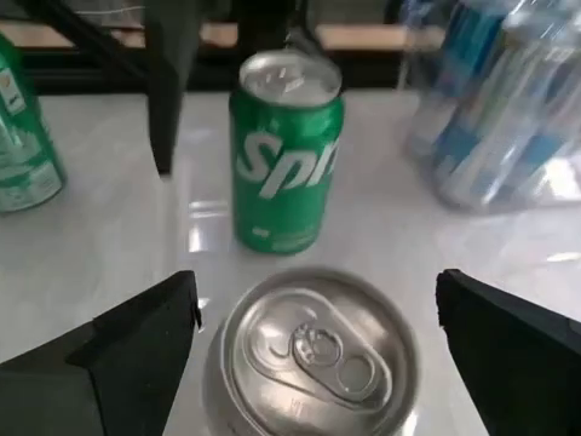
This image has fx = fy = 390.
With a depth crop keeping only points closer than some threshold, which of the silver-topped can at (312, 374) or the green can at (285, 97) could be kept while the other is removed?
the silver-topped can
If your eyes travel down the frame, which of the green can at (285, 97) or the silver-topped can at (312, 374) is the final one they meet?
the silver-topped can
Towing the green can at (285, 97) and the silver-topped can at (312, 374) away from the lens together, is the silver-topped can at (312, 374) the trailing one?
yes
